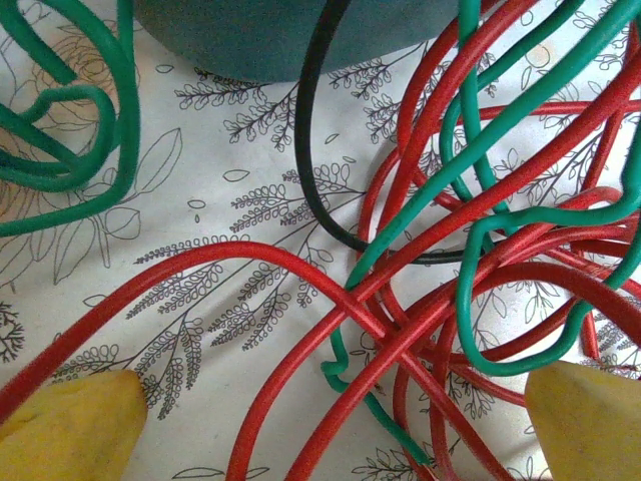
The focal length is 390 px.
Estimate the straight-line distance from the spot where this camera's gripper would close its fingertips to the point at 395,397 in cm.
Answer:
1.9

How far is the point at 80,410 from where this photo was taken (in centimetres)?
7.4

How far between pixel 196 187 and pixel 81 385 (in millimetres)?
53

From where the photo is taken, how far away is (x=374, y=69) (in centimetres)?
11.8

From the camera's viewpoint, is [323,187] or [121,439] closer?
[121,439]

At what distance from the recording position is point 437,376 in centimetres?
9.2

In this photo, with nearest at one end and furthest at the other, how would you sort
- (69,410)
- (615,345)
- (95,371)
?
(69,410) < (95,371) < (615,345)

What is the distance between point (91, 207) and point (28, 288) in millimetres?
38

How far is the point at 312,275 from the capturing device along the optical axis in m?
0.09

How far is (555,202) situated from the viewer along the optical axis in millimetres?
120

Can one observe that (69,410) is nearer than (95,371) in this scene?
Yes

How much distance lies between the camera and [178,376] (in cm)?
9.7

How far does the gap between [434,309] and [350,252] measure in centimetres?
3.2

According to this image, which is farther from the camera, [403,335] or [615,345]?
[615,345]

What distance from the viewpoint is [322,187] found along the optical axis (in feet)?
0.36

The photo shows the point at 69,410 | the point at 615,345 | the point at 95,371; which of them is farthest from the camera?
the point at 615,345

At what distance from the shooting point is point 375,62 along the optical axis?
11.9 cm

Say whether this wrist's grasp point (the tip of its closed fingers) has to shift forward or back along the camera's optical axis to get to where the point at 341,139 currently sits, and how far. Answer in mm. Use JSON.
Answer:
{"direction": "forward", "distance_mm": 19}

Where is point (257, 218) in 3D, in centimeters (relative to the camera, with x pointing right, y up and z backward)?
(-1.8, 0.6, -10.6)

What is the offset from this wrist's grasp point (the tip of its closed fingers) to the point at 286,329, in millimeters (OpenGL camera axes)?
(-11, 11, -9)

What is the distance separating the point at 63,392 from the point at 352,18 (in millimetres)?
99

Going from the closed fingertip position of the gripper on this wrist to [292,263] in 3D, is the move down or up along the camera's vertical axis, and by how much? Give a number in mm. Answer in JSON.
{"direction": "up", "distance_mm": 29}

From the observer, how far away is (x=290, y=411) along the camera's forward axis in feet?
0.33

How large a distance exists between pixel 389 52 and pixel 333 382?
9.2cm

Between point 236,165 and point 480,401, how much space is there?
3.67 inches

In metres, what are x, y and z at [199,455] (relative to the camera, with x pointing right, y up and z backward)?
(-0.030, -0.052, -0.094)

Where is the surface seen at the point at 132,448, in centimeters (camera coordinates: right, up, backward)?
(-4.6, -5.0, -9.3)
